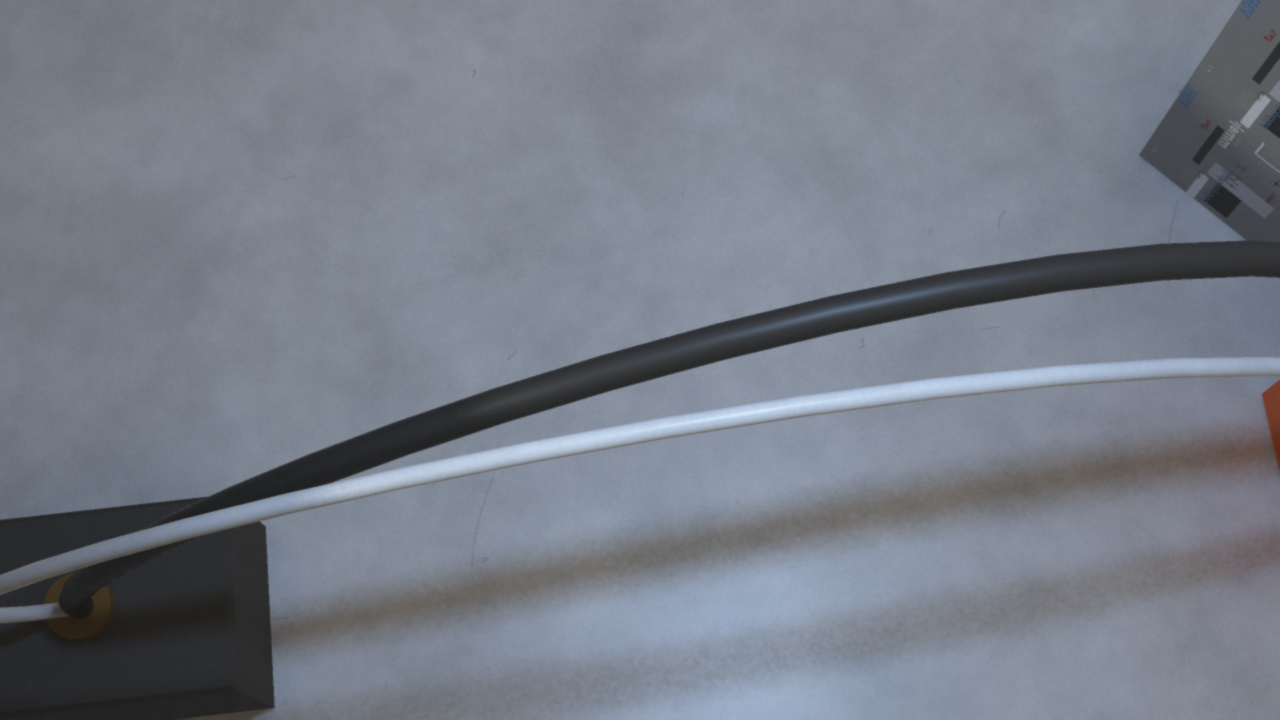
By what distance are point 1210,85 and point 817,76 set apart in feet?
0.540

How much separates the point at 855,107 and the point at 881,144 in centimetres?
2.0

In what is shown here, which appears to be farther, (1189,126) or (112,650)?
(1189,126)

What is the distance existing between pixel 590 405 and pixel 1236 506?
0.846 ft

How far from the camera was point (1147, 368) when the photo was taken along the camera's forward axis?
1.372 ft

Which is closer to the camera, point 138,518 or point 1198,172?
point 138,518

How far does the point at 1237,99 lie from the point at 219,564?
1.341 feet

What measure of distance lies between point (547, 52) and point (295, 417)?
18.9 cm

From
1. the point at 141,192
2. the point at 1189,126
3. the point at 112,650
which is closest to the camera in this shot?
the point at 112,650

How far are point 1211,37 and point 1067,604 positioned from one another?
25.6cm

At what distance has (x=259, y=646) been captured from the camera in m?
0.634

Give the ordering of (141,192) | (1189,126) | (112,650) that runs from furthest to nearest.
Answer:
(141,192) → (1189,126) → (112,650)

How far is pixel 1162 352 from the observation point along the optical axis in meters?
0.689

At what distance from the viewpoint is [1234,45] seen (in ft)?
2.002

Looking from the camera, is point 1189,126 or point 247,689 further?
point 1189,126

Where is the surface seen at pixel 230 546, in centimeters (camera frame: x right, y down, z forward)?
(-14.6, 6.6, 60.7)

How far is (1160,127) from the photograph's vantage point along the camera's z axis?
68.6 centimetres

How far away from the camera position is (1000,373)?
0.406 m

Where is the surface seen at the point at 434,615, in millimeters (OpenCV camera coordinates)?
(-80, 99, 661)

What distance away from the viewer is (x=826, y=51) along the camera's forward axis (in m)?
0.730

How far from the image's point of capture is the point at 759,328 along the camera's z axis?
424mm

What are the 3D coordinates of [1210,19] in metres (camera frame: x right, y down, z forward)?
(0.245, -0.146, 0.733)

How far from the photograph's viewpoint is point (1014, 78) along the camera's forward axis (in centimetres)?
72.5
